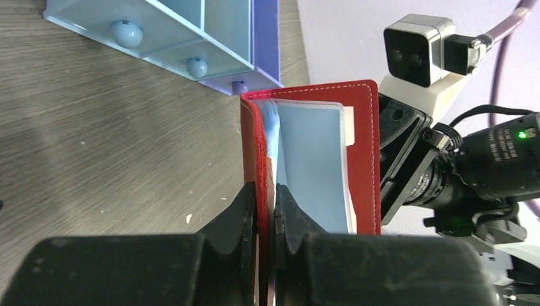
The card holder @ (361, 159) is how far from the camera? Use millimeters. A rough figure will do.
=> 152 mm
I'm wondering how far point (335, 93) is from the card holder @ (361, 159). Use millimeters. A rough figure will do.
=> 38 mm
What's the z-distance of point (126, 81) from the camera? Use millimeters. A rough figure will do.
=> 236 mm
How far apart, point to point, are point (126, 81) and point (264, 220)? Use millimeters. A rough figure will do.
=> 197 mm
Determine whether point (264, 220) is located at a distance greater than 40 mm from the camera.
=> Yes
So which is further, point (132, 128) or point (179, 191)?
=> Point (179, 191)
Which lies at the greater depth: point (424, 79) or point (335, 93)?
=> Point (424, 79)
